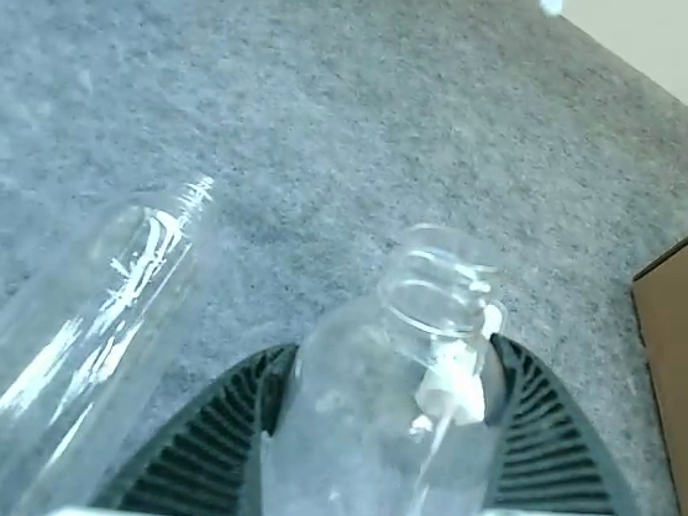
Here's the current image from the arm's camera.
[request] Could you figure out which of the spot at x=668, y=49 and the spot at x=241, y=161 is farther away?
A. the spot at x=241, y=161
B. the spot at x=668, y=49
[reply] B
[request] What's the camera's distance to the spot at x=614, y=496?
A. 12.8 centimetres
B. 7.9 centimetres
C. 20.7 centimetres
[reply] B
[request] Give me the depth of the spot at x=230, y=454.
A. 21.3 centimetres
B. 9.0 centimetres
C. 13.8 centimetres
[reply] B
